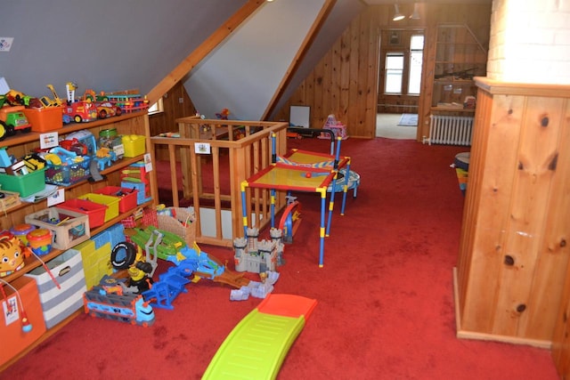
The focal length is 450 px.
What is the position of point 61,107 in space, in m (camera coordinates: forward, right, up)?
(2.77, -1.37, 0.51)

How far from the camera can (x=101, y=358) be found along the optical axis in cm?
246

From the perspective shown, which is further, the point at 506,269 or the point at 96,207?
the point at 96,207

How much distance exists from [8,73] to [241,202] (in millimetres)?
1847

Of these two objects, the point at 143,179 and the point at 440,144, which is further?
the point at 440,144

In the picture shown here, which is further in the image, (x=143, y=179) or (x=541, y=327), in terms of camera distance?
(x=143, y=179)

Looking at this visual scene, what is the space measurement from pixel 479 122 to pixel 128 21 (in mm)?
2303

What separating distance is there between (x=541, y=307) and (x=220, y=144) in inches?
95.4

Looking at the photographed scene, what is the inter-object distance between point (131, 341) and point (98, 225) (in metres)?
0.86

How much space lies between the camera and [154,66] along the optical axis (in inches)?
144

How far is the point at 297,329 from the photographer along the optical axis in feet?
8.47

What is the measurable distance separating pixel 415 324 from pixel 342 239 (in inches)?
51.7

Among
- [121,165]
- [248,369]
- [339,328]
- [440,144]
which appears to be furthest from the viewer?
[440,144]

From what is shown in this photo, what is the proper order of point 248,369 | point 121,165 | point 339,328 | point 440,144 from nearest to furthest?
point 248,369, point 339,328, point 121,165, point 440,144

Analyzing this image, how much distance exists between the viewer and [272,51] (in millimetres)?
5926

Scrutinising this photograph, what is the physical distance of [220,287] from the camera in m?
3.17

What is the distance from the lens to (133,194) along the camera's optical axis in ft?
11.2

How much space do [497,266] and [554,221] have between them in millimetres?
374

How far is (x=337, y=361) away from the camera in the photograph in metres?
2.45

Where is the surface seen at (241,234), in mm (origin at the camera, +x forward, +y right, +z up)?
(3799, -363, -375)

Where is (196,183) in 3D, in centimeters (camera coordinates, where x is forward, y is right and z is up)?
(376, -74, 5)

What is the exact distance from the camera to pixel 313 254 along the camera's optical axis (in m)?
3.71

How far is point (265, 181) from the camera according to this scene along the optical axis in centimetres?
362
